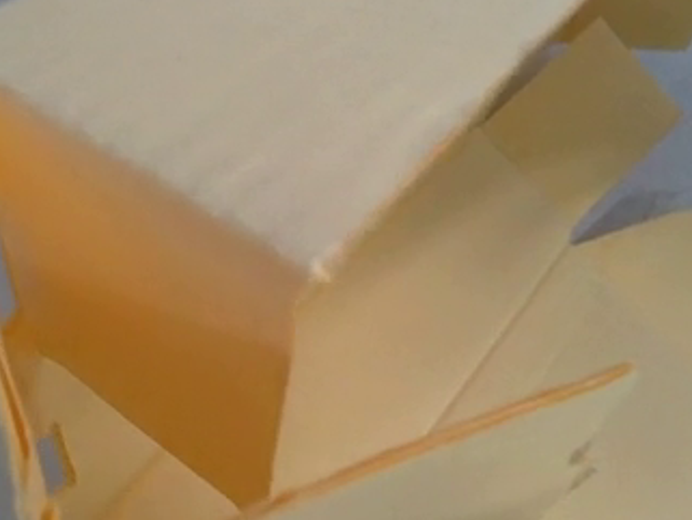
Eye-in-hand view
depth of point [205, 74] (cm): 6.8
point [292, 460] compared to point [274, 210], nearer: point [274, 210]
farther from viewpoint point [233, 464] vs point [143, 212]: point [233, 464]
